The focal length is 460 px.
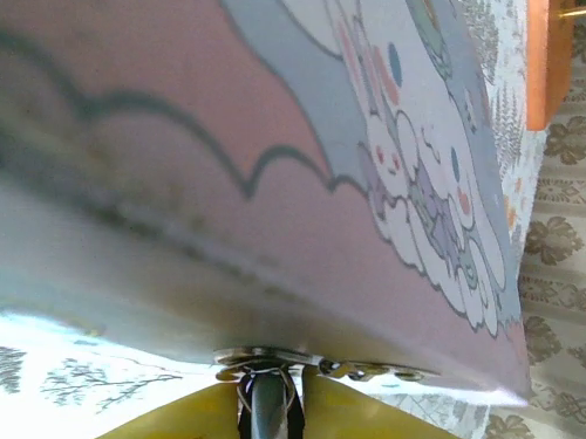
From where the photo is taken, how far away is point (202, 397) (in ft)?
0.26

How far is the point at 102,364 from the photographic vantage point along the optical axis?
15.0 cm

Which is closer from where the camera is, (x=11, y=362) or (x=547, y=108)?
(x=11, y=362)

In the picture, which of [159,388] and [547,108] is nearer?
[159,388]

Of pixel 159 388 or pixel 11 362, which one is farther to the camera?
pixel 159 388

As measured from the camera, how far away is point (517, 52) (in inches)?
18.99

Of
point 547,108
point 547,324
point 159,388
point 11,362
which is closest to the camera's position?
point 11,362

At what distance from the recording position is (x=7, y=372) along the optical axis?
0.12 m

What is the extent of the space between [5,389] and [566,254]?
67.9 cm

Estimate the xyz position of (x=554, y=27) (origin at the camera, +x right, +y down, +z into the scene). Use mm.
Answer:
(275, -202, 510)

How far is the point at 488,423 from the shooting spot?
0.65 meters

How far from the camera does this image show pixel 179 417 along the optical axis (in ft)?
0.24

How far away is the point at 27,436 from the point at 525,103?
0.56m

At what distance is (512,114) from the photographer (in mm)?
495

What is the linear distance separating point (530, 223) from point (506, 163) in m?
0.21

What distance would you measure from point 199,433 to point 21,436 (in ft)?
0.32

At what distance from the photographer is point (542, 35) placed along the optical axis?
493 mm

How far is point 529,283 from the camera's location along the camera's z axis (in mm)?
654

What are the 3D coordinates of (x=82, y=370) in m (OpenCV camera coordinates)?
(-0.069, 0.050, 0.144)

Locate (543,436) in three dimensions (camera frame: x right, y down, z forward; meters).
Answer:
(0.327, 0.284, 0.613)

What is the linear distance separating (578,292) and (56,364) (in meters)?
0.66

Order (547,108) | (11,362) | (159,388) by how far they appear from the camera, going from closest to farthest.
(11,362)
(159,388)
(547,108)

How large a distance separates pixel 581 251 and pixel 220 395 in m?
0.67
